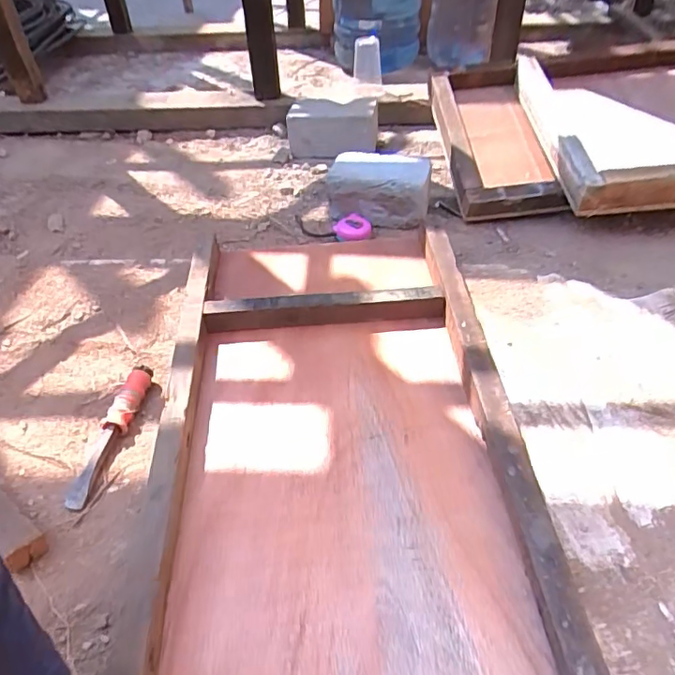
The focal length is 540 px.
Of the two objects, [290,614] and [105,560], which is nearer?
[290,614]

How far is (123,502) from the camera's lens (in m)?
0.624

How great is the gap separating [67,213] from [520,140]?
3.171 ft

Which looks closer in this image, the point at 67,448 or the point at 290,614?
the point at 290,614

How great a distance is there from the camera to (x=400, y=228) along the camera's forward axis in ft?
3.409

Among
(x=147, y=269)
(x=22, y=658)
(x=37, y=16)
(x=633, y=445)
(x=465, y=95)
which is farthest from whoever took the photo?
(x=37, y=16)

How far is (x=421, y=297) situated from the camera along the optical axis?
778mm

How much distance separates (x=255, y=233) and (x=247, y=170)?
296 millimetres

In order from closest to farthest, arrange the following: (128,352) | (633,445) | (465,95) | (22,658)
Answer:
(22,658)
(633,445)
(128,352)
(465,95)

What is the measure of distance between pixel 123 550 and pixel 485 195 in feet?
2.718

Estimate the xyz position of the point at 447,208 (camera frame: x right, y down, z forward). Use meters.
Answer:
(0.221, -0.259, 1.076)

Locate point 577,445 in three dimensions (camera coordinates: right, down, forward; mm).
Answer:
(295, 133, 658)

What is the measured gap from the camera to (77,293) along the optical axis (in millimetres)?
926

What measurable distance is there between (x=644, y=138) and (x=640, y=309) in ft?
1.497

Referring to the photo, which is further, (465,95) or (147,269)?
(465,95)

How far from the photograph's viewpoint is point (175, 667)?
18.94 inches

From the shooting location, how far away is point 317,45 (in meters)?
1.963

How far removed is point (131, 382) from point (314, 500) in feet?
1.005

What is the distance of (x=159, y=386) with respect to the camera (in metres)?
0.763

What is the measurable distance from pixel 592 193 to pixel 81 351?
85.9cm

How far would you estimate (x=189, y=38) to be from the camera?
2080mm

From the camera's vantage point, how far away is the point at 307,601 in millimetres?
513

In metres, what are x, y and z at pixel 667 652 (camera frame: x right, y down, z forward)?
(0.300, 0.288, 0.489)
